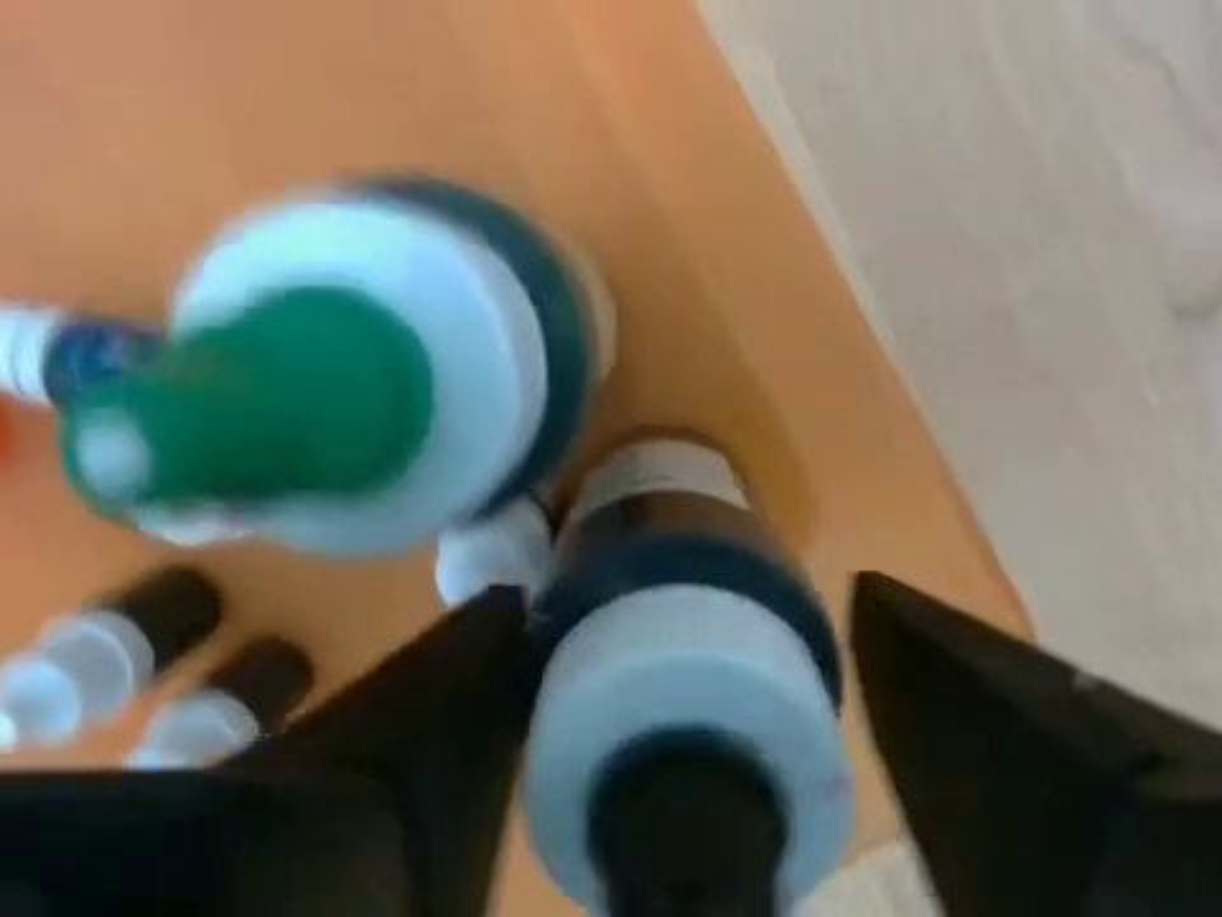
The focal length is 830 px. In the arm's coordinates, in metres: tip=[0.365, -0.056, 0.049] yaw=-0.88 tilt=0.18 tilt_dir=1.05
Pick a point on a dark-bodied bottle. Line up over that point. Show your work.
Dark-bodied bottle: at (678, 676)
Going straight down, the gripper lands at: (693, 602)
Error right in the image ≈ -0.002 m
Error up in the image ≈ 0.010 m, ignoring height (the point only appears below the landing spot because of the viewpoint)
Image right, in the arm's axes = (cos(yaw), sin(yaw)) = (cos(-0.88), sin(-0.88)) = (0.637, -0.771)
Image up, in the arm's axes = (-sin(yaw), cos(yaw)) = (0.771, 0.637)
Move = error right × image right + error up × image up = -0.002 × (0.637, -0.771) + 0.010 × (0.771, 0.637) = (0.006, 0.008) m
Goal = tip + move = (0.365, -0.056) + (0.006, 0.008) = (0.371, -0.048) m
Length of the move = √(0.006² + 0.008²) = 0.010 m
Lined up already (within 0.02 m)? 0.010 < 0.02, so yes
